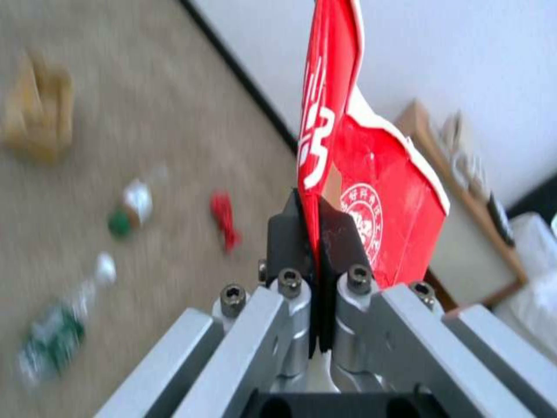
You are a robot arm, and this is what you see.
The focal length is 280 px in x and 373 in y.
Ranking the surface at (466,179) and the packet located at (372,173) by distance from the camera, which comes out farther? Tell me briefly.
Probably the surface at (466,179).

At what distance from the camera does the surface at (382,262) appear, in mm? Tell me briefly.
Looks like 160mm.

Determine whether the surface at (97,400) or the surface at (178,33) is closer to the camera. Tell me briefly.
The surface at (97,400) is nearer the lens.

